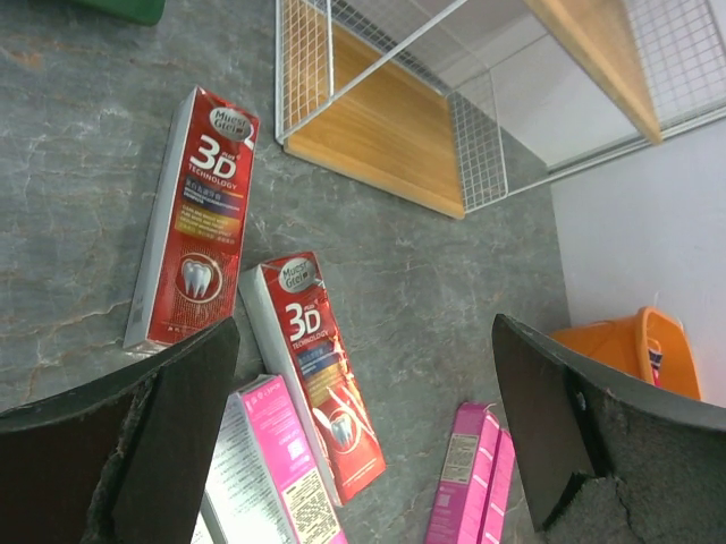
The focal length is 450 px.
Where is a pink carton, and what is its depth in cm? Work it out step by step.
Position in the image: (455, 524)
Edge pixels: (442, 471), (488, 481)
Size in pixels = √((488 − 442)² + (481 − 471)²) = 47 px
Real size ≈ 4.8 cm
Depth = focal length × real size / size in pixels = 450 × 4.8 / 47 = 46.0 cm
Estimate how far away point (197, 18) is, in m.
0.390
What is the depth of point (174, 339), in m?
0.275
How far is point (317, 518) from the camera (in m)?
0.325
